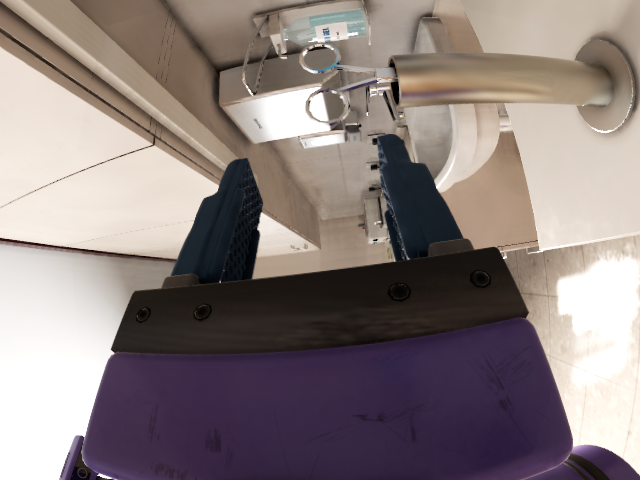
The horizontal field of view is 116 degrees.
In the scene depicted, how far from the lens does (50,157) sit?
1.413ft

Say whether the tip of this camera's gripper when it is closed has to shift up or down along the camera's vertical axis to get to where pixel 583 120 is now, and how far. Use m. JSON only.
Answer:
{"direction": "up", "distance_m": 0.103}

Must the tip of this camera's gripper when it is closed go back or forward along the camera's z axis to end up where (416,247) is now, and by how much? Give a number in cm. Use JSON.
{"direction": "back", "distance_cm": 6.6}

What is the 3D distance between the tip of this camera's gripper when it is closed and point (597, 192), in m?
0.332

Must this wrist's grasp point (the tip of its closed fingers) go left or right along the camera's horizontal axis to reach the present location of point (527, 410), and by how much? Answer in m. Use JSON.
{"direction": "right", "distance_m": 0.035}

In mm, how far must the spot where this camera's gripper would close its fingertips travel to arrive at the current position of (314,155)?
1472

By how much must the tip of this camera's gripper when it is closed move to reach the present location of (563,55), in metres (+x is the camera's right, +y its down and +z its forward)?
(0.292, -0.187, 0.102)

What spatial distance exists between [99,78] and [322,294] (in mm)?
496

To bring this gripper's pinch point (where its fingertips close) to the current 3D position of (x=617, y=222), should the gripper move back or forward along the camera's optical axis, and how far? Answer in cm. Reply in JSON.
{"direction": "forward", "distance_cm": 7.8}

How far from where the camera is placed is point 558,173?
1.083 ft

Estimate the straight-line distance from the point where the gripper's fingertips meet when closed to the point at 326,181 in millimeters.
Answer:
1913

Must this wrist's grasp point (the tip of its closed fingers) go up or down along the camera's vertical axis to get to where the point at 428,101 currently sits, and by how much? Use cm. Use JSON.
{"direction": "up", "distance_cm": 7.7}

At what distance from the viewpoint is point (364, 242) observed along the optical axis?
3281 mm

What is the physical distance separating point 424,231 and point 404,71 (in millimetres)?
179

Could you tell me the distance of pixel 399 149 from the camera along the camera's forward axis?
4.84 inches

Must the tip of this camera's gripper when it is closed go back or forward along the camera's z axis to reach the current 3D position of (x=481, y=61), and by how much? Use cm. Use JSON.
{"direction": "forward", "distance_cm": 5.3}

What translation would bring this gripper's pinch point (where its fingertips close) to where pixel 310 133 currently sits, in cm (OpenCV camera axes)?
(-3.0, -32.8, 88.2)

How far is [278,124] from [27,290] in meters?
1.410

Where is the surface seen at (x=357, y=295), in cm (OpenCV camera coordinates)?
(0.8, 1.1, 6.3)

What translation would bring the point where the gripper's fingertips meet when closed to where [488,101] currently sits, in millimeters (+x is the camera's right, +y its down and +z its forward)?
(144, -84, 74)
